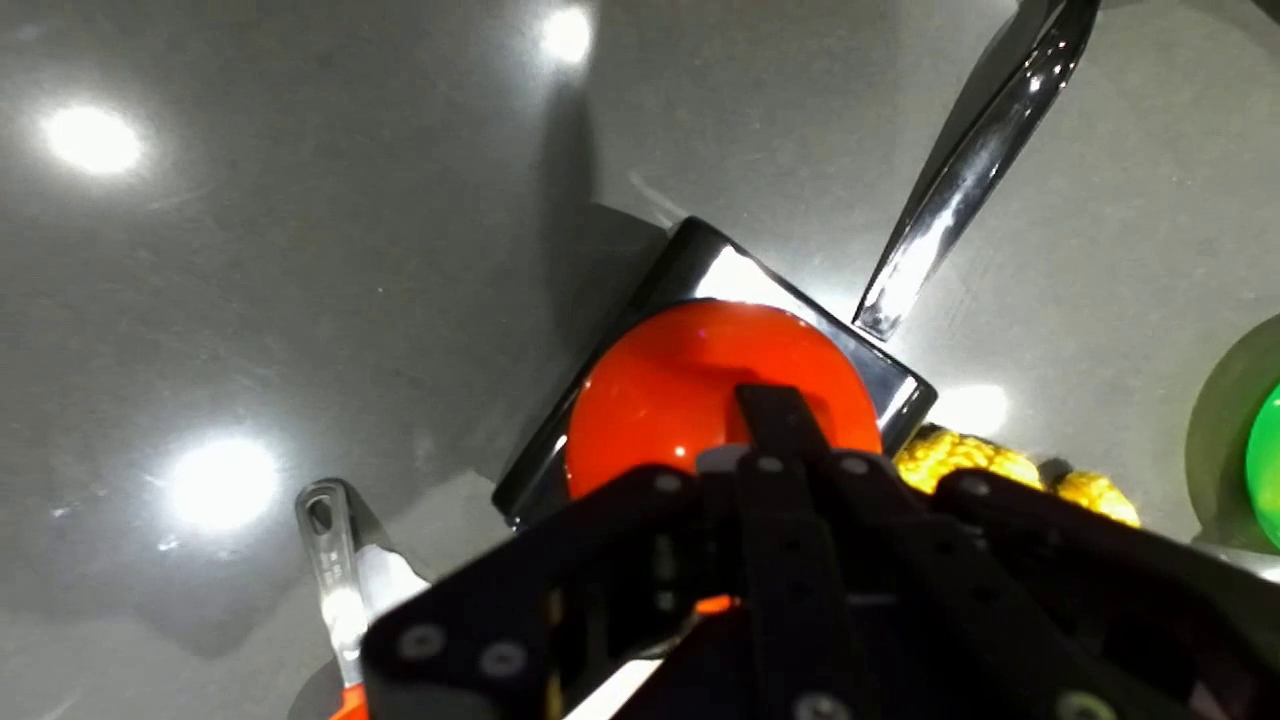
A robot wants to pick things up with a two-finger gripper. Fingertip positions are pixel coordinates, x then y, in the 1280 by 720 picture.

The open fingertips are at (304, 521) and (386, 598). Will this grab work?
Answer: No

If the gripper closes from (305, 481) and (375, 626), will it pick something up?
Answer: No

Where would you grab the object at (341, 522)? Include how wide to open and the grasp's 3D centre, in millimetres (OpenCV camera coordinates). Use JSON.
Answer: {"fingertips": [[292, 571], [388, 529]], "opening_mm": 41, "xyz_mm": [-119, 75, 290]}

